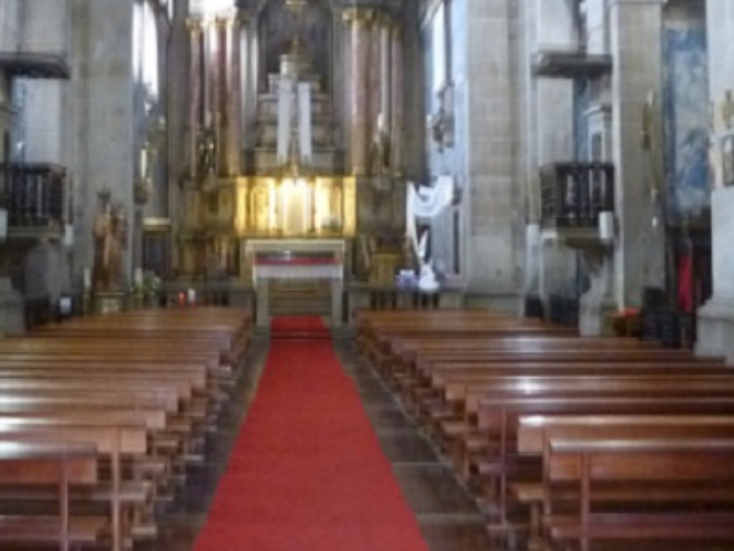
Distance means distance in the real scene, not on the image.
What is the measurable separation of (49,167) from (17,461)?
12218mm

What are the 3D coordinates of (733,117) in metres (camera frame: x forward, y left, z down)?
(12.12, -3.20, -1.40)

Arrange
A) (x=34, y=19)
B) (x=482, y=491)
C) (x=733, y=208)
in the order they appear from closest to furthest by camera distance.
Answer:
(x=482, y=491), (x=733, y=208), (x=34, y=19)

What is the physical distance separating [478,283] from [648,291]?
21.4ft

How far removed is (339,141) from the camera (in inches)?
1349

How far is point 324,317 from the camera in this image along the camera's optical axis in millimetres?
25965

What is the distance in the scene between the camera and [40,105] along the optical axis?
1946 centimetres

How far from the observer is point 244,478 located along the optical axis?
8.13 m

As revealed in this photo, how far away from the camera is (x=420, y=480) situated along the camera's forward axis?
823 centimetres

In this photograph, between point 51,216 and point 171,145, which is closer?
point 51,216

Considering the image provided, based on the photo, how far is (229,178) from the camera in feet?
110

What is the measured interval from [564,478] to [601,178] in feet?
40.8

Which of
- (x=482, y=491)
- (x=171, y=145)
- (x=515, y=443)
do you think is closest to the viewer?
(x=515, y=443)

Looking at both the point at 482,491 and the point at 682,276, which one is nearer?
the point at 482,491

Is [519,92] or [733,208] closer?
[733,208]

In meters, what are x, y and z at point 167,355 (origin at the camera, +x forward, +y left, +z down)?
(10.03, 1.48, 0.58)

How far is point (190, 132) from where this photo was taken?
33.6m

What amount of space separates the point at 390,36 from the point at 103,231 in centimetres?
1535

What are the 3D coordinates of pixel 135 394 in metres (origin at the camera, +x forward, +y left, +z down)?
(6.87, 1.17, 0.60)

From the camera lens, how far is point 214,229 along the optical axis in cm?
3335

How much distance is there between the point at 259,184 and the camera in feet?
110

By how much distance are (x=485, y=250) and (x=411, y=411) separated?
36.3ft

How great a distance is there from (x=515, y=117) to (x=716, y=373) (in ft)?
46.8
